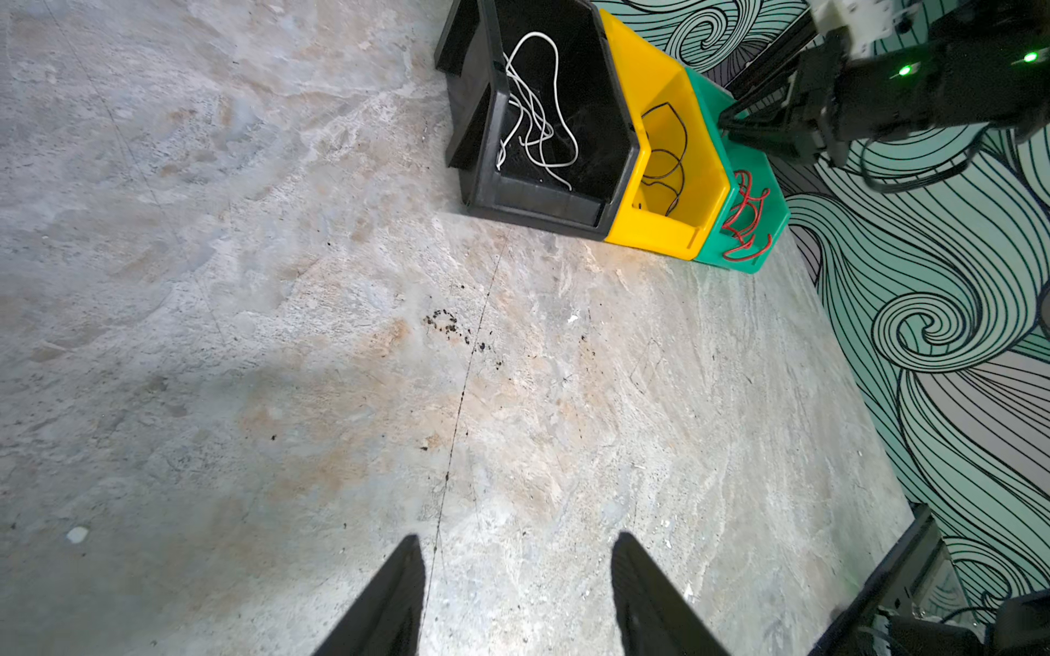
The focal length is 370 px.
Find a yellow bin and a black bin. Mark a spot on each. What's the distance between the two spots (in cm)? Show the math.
Yellow bin: pixel (654, 80), depth: about 37.4 cm
Black bin: pixel (515, 194), depth: about 24.6 cm
Difference in the image plane: about 20.9 cm
Depth difference = 37.4 - 24.6 = 12.8 cm
Total distance = sqrt(difference in the image plane^2 + depth difference^2) = sqrt(20.9^2 + 12.8^2) = 24.5 cm
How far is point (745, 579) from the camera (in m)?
0.300
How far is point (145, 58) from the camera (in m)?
0.192
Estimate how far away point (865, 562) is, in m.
0.408
